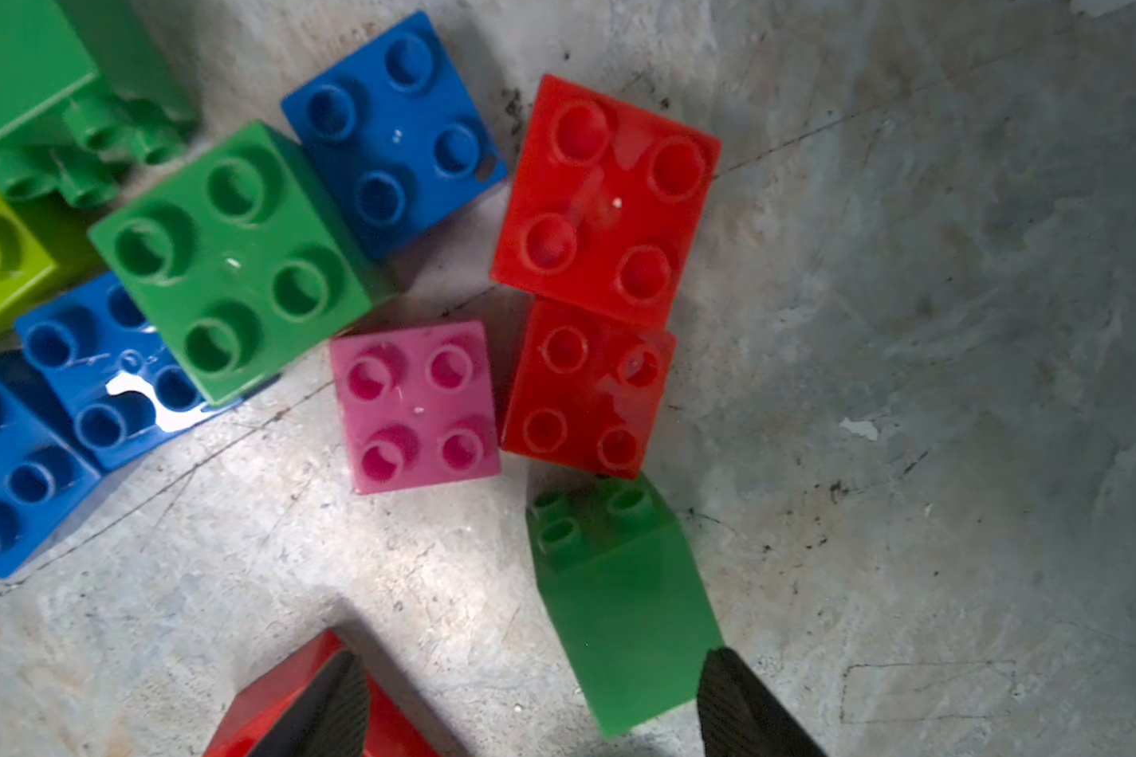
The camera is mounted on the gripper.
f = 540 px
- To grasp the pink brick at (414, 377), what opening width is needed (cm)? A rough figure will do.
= 3
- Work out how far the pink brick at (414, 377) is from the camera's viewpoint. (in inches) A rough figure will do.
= 4
